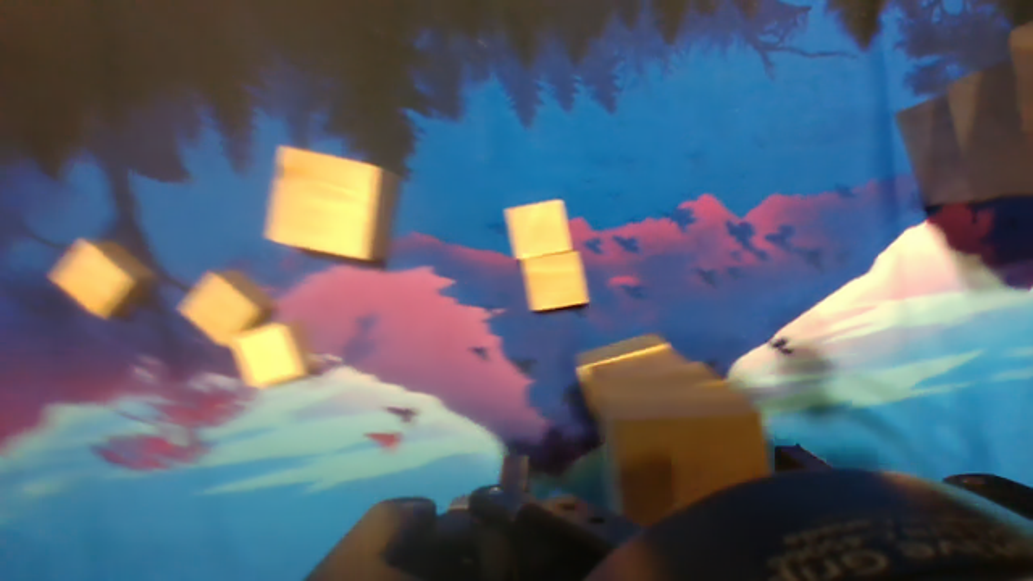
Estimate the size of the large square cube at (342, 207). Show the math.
Real span ≈ 6.5 cm
Endpoints: (272, 194), (392, 217)
Apparent span = √((392 − 272)² + (217 − 194)²) = 122 px
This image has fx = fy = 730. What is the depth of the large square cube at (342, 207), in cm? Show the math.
Depth = focal length × real span / apparent span = 730 × 6.5 / 122 = 38.9 cm
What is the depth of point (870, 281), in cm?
42.8
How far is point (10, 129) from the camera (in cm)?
42.8
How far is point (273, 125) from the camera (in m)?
0.42
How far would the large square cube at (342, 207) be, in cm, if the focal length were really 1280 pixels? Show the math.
Depth = focal length × real span / apparent span = 1280 × 6.5 / 122 = 68.2 cm
